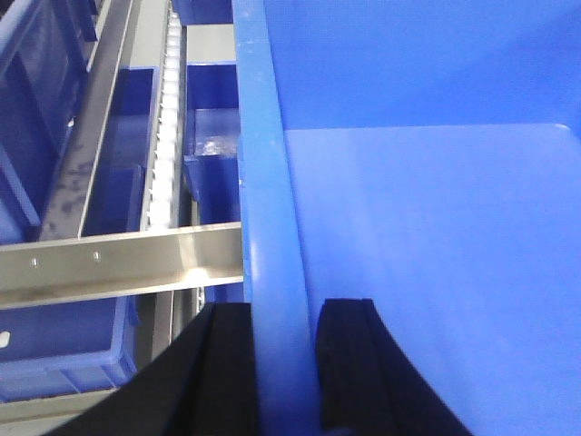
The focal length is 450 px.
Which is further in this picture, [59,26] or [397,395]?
[59,26]

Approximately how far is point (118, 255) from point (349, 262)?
8.82 inches

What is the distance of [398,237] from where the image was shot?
328mm

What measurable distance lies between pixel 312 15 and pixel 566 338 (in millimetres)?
264

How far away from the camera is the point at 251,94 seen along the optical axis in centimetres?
17.8

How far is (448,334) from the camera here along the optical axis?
289 mm

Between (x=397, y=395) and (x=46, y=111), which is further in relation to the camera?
(x=46, y=111)

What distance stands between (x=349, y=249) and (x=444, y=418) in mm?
250

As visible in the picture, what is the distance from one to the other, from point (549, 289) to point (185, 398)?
1.023 feet

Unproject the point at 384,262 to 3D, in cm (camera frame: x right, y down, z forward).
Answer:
(7.2, 4.5, 31.6)

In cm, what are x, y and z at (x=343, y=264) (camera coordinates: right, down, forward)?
(4.3, 4.6, 31.3)

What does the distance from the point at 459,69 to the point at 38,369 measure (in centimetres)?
67.9

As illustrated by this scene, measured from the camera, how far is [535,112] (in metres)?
0.385

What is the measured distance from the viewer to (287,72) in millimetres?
324

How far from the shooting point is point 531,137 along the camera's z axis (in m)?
0.386

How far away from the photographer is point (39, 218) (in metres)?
0.428

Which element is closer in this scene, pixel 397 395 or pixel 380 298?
pixel 397 395

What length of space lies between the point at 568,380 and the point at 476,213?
0.122 meters

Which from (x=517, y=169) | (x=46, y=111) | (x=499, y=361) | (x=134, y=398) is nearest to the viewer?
(x=134, y=398)

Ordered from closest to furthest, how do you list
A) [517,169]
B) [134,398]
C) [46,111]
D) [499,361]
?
[134,398] < [499,361] < [517,169] < [46,111]

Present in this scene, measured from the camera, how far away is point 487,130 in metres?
0.389

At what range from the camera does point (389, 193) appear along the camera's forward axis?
1.140ft

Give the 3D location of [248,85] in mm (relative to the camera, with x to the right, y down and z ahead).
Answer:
(-14, -45, 182)
